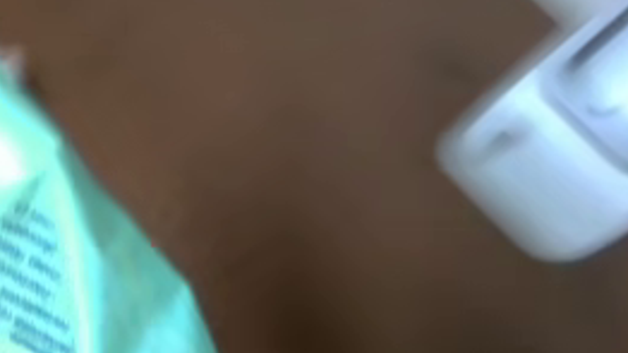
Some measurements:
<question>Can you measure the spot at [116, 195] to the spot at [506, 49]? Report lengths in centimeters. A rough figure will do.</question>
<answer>26</answer>
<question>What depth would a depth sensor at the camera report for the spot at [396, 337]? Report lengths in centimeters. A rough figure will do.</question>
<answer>39</answer>
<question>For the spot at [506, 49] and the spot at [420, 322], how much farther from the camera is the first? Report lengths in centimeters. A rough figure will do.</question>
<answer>10</answer>
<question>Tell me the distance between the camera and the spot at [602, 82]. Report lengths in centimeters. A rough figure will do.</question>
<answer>41</answer>
